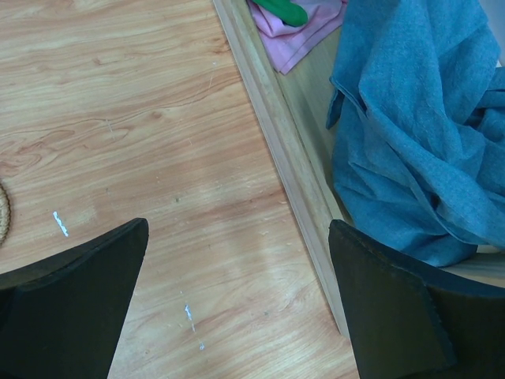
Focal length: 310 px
Is the blue cloth at (418, 106) right of the gripper or left of it?
right
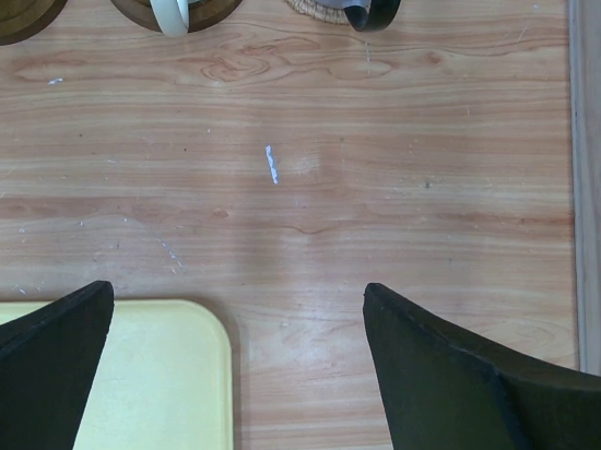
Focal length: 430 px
Is the coaster at (25, 7) right of the gripper or left of it?
left
